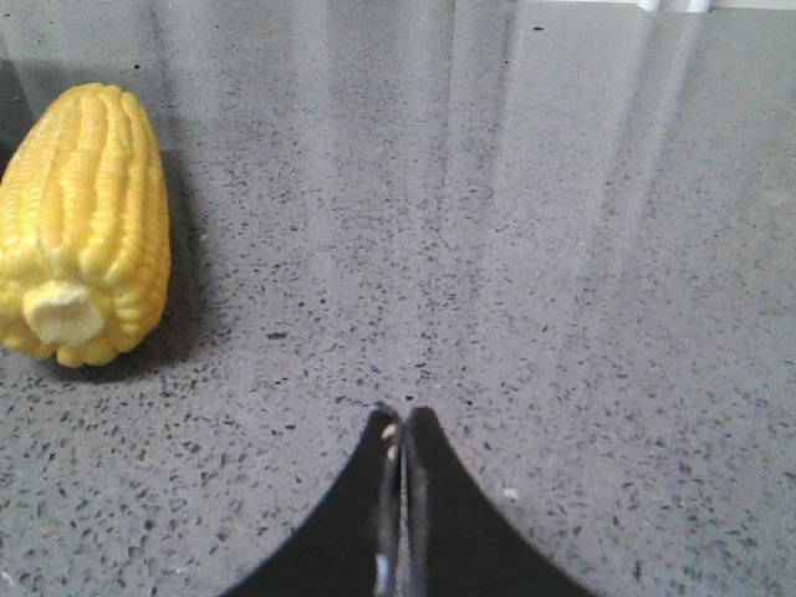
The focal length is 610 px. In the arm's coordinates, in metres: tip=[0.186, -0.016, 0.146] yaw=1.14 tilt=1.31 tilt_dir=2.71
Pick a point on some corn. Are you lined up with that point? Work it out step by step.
Corn: at (85, 224)
Going straight down, the gripper lands at: (405, 565)
Error right in the picture ≈ -0.086 m
Error up in the picture ≈ 0.069 m
Picture right, in the arm's axes = (cos(yaw), sin(yaw)) = (cos(1.14), sin(1.14)) = (0.418, 0.909)
Picture up, in the arm's axes = (-sin(yaw), cos(yaw)) = (-0.909, 0.418)
Move = error right * picture right + error up * picture up = -0.086 * (0.418, 0.909) + 0.069 * (-0.909, 0.418) = (-0.099, -0.049) m
Goal = tip + move = (0.186, -0.016) + (-0.099, -0.049) = (0.087, -0.065) m
Distance to move = sqrt((-0.099)^2 + (-0.049)^2) = 0.110 m
Lined up (within 0.02 m)? 0.110 >= 0.02, so no
